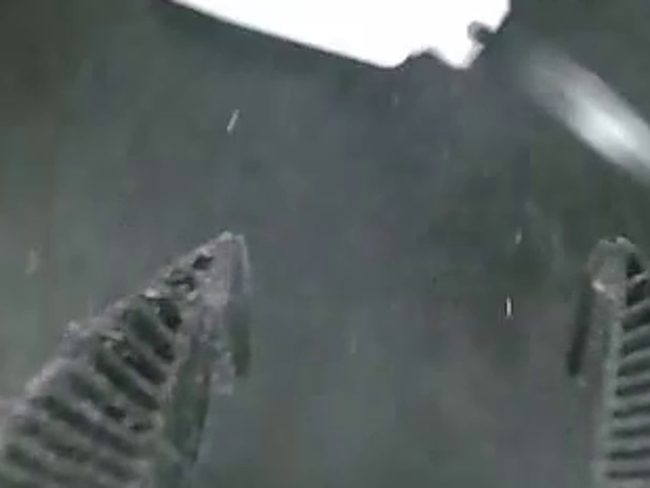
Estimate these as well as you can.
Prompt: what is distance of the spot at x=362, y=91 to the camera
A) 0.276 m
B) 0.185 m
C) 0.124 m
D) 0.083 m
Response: B

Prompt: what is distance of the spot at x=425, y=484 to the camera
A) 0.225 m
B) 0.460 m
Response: A

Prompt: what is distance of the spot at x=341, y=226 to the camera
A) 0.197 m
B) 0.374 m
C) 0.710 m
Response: A

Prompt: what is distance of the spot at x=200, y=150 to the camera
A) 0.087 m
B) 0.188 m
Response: B

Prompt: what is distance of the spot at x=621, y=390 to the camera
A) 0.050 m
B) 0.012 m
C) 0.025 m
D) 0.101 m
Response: D

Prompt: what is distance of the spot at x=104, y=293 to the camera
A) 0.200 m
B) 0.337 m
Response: A

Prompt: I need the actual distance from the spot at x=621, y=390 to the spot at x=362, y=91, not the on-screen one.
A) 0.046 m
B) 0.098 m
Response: B

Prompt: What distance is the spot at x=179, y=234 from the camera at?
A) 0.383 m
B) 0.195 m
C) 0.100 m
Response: B

